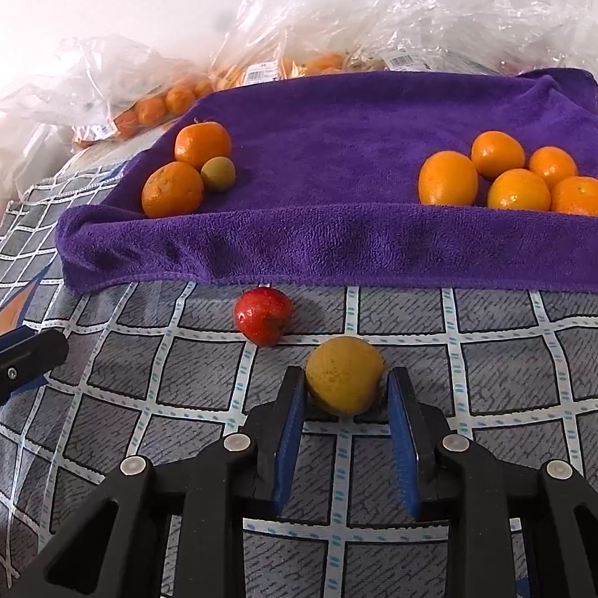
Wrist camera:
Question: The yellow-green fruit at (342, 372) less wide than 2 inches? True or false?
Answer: True

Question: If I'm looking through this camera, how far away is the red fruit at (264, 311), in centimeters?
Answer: 13.0 centimeters

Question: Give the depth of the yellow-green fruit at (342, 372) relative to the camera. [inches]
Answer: 4.3 inches

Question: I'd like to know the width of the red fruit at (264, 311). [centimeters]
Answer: 2.2 centimeters

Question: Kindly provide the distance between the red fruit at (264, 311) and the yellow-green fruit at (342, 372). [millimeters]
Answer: 41 millimeters

